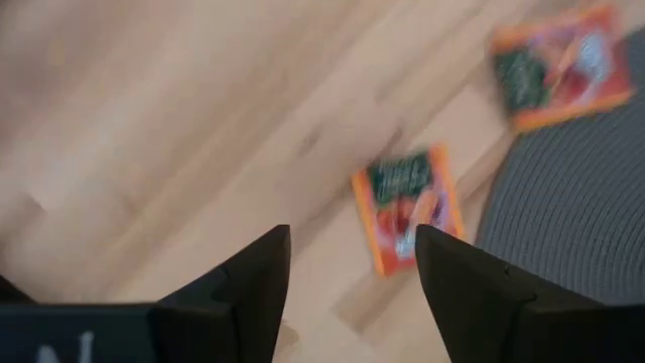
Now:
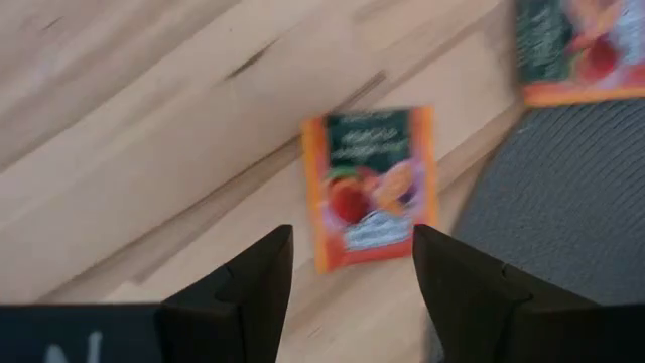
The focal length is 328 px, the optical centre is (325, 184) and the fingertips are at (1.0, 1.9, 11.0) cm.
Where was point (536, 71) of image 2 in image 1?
[521, 104]
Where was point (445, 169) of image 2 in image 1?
[461, 190]
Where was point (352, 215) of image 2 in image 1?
[397, 234]
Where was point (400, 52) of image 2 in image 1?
[413, 112]
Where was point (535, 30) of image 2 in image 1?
[515, 74]
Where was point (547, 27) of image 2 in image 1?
[524, 70]
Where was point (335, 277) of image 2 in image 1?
[391, 281]
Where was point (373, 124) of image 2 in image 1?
[402, 166]
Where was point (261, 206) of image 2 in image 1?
[332, 237]
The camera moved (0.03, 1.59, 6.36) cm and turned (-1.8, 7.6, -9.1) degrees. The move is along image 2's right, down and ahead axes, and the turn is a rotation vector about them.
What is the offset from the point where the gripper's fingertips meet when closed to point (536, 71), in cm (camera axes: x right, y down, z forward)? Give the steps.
In image 1: (521, 104)
Lens distortion: small
Corrected for the turn = (521, 104) rotated by (1.8, -7.6, 9.1) degrees = (477, 126)
Parallax in x = 477 − 536 = -59 px
Pixels from centre = 477 − 325 = 152 px
Depth = (focal length × move right − pixels from centre × move ahead) / parallax = (328 × 0.03 − 152 × 6.36) / (-59) = (9.84 − 966.72) / (-59) = -956.88 / (-59) = 16.2 cm
Right of the camera ≈ 10.6 cm
Down from the camera ≈ -5.7 cm
From the fingertips = (right, down, depth) − fingertips = (10.6, -5.7, 16.2) − (1.0, 1.9, 11.0) = (9.6, -7.6, 5.2) cm
Between the fingers? no
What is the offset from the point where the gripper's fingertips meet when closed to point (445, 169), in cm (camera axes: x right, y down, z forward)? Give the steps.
In image 1: (461, 190)
Lens distortion: small
Corrected for the turn = (461, 190) rotated by (1.8, -7.6, 9.1) degrees = (411, 197)
Parallax in x = 411 − 445 = -34 px
Pixels from centre = 411 − 325 = 86 px
Depth = (focal length × move right − pixels from centre × move ahead) / parallax = (328 × 0.03 − 86 × 6.36) / (-34) = (9.84 − 546.96) / (-34) = -537.12 / (-34) = 15.8 cm
Right of the camera = (x − centre x) × depth / focal length = (445 − 325) × 15.8 / 328 = 5.8 cm
Down from the camera = (y − centre y) × depth / focal length = (169 − 184) × 15.8 / 328 = -0.7 cm
From the fingertips = (right, down, depth) − fingertips = (5.8, -0.7, 15.8) − (1.0, 1.9, 11.0) = (4.8, -2.6, 4.8) cm
Between the fingers? no
